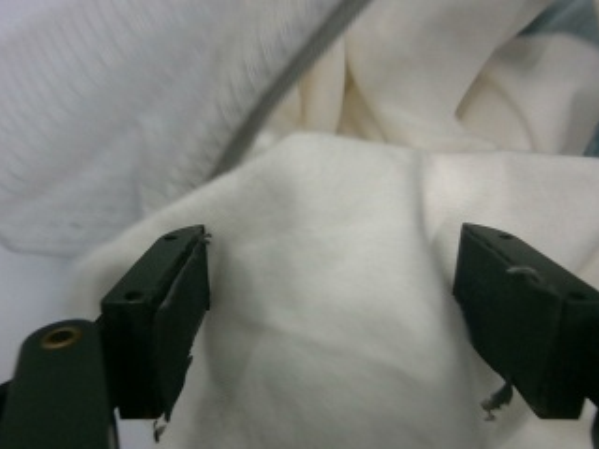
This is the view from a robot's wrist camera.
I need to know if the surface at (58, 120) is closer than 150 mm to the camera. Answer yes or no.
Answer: no
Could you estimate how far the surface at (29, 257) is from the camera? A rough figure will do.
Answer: roughly 198 mm
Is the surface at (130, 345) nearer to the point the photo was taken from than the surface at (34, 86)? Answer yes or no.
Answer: yes
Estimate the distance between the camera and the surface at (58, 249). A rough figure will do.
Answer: roughly 200 mm
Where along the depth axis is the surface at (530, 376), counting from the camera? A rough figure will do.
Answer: roughly 67 mm
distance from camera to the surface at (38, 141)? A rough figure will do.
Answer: roughly 233 mm
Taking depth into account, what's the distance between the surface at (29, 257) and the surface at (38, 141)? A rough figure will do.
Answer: roughly 75 mm
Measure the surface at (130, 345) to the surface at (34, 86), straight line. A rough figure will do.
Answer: roughly 256 mm
